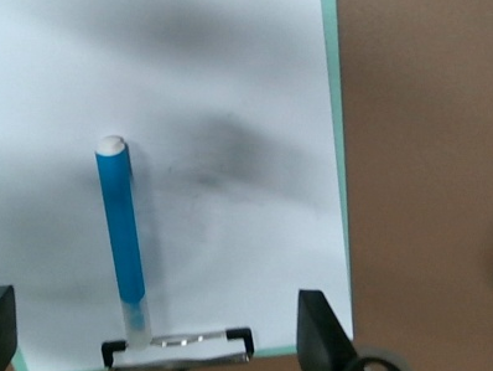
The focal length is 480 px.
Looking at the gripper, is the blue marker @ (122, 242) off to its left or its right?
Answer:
left
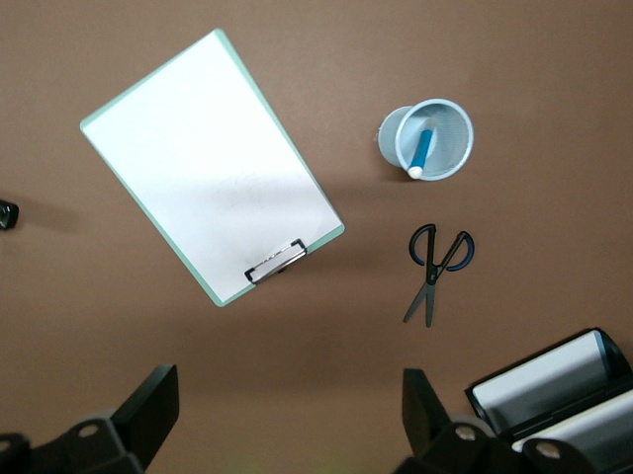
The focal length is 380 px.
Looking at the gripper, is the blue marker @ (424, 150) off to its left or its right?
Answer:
right
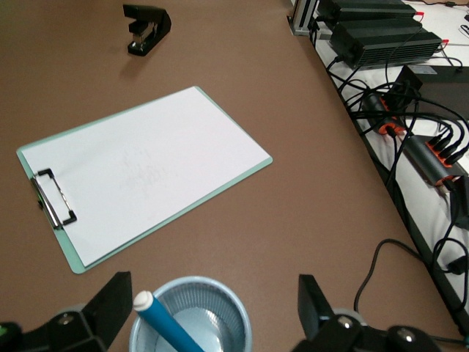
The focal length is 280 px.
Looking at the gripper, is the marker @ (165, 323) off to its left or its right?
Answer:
left
